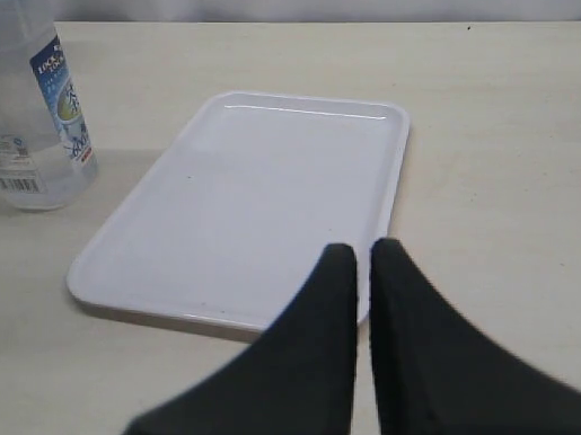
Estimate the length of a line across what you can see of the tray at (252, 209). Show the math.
Physical size ≈ 20.0 cm
Edges: (132, 190), (387, 232)
Apparent size = √((387 - 132)² + (232 - 190)²) = 258 px
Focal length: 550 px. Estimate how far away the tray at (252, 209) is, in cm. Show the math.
Distance from the camera = focal length · physical size / apparent size = 550 · 20.0 / 258 = 42.6 cm
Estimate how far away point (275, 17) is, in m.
0.731
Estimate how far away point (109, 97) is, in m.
0.568
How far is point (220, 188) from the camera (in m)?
0.438
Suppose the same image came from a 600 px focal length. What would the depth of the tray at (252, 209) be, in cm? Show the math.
Distance from the camera = focal length · physical size / apparent size = 600 · 20.0 / 258 = 46.5 cm
